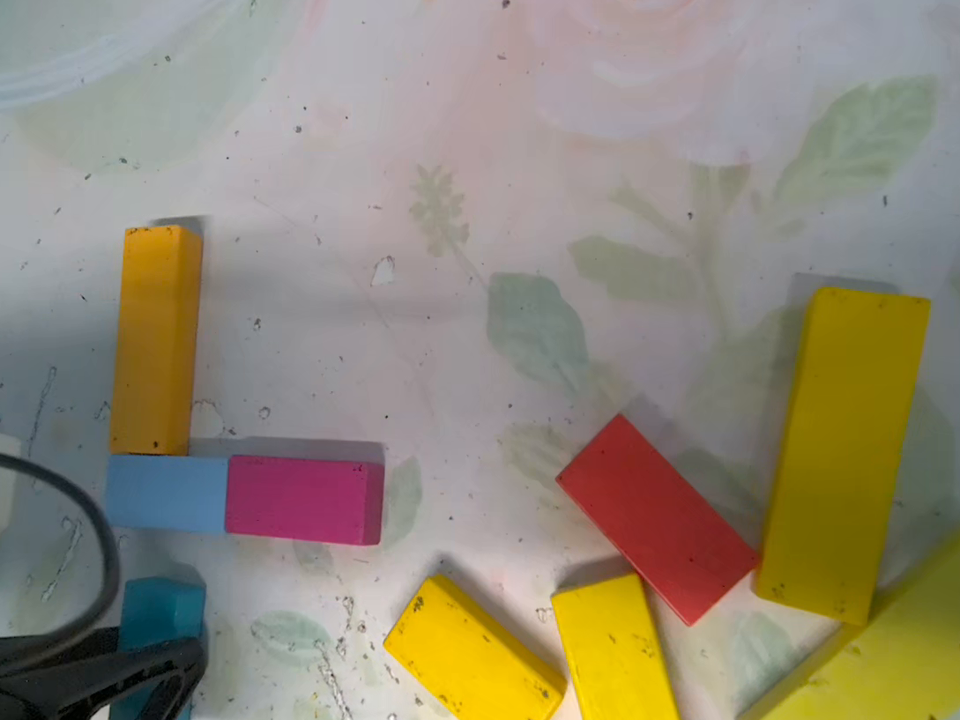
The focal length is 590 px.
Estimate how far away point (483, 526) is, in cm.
22.0
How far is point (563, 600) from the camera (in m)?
0.196
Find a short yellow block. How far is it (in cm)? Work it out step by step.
Pixel: (470, 664)
Opposite edges: (444, 704), (506, 631)
Size in the image = √((506 − 444)² + (704 − 631)²) = 96 px
Physical size ≈ 3.2 cm
Depth = focal length × physical size / size in the image = 590 × 3.2 / 96 = 19.7 cm
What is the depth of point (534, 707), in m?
0.197
